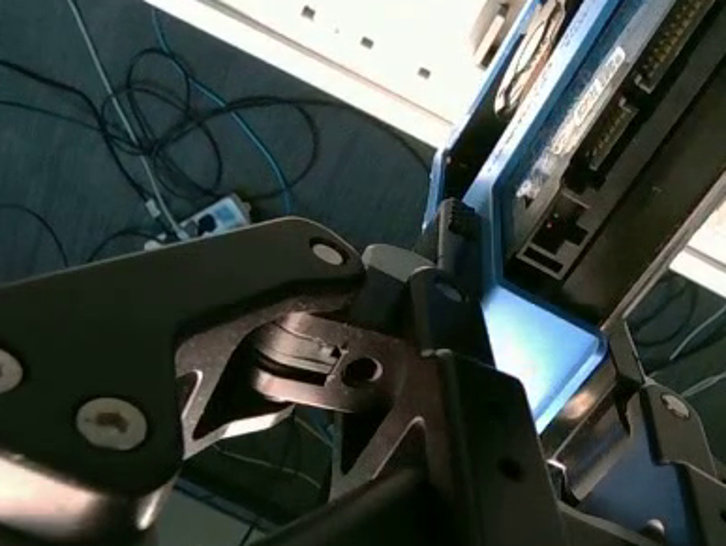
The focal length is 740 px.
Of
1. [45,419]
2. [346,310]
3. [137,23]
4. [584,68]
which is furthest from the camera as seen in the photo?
[137,23]

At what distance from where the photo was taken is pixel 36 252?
1.622 metres

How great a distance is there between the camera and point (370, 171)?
140.5cm

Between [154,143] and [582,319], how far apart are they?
4.672 ft

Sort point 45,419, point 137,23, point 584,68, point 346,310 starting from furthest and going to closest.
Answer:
point 137,23 → point 584,68 → point 346,310 → point 45,419

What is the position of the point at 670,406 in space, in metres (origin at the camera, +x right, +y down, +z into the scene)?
(0.052, 0.022, 0.119)

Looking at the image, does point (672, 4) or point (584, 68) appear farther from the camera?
point (584, 68)

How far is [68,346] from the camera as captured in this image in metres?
0.077

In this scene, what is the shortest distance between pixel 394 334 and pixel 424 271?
15 mm

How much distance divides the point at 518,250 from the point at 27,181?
158.5 centimetres

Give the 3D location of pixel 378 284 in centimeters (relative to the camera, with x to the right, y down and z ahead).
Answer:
(0.3, 0.2, 12.1)

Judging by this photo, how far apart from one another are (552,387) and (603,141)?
0.045 meters

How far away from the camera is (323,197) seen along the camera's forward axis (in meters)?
1.448

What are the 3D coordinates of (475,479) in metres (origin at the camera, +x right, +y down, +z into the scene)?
(0.012, 0.022, 0.077)

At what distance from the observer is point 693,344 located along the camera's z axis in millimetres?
1414

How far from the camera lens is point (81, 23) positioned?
1.392 meters

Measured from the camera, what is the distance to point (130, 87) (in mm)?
1427

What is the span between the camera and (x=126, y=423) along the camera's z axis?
72mm

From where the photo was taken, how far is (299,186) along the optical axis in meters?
1.449

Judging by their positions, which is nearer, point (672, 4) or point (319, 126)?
point (672, 4)

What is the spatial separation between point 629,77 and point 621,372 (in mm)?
50

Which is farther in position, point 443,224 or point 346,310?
point 443,224

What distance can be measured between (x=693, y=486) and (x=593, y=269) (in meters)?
0.046
